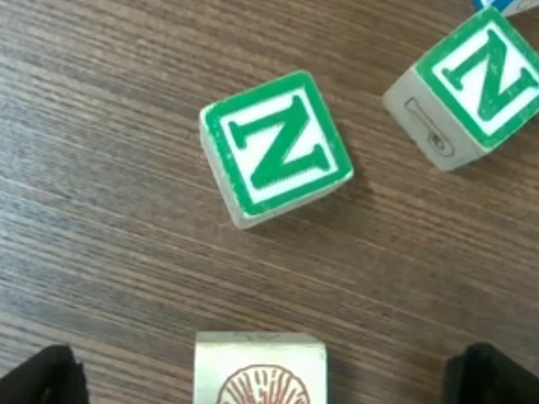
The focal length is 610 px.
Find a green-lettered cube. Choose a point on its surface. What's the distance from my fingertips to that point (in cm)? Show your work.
Where the fingertips would meet: at (267, 378), depth: about 9.5 cm
Green-lettered cube: at (279, 161), depth: about 14.6 cm
Ahead = object depth - fingertip depth = 14.6 - 9.5 = 5.1 cm
Right of the fingertips: about 0.2 cm
Down from the fingertips: about -3.4 cm
Total distance = sqrt(ahead^2 + right^2 + down^2) = sqrt(5.1^2 + 0.2^2 + (-3.4)^2) = 6.1 cm
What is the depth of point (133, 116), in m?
0.176
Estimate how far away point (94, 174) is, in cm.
17.1
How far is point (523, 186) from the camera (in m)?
0.184
